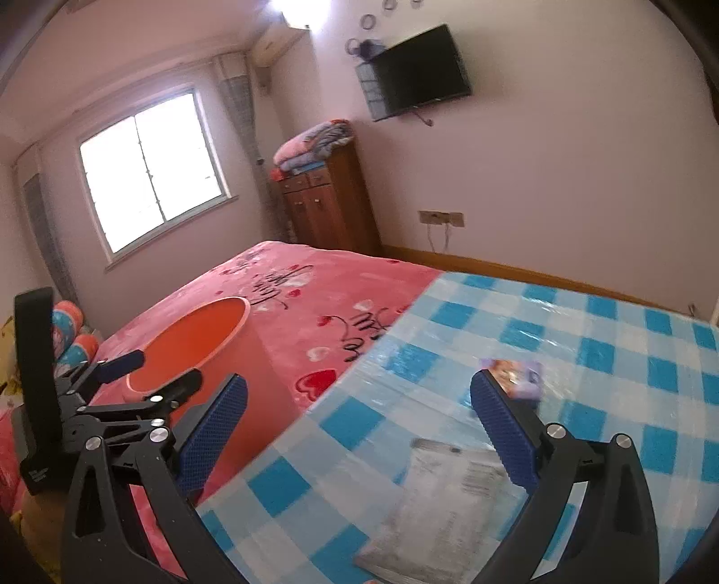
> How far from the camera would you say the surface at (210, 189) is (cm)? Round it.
Maybe 238 centimeters.
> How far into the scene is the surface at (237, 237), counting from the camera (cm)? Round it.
I'd estimate 256 centimeters.
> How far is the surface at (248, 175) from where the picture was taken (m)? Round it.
The depth is 2.46 meters.
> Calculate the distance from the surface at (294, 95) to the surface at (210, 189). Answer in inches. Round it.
About 50 inches.
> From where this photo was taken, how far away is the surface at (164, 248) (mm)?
Roughly 2118 millimeters from the viewpoint.
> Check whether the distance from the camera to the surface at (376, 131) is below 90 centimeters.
no
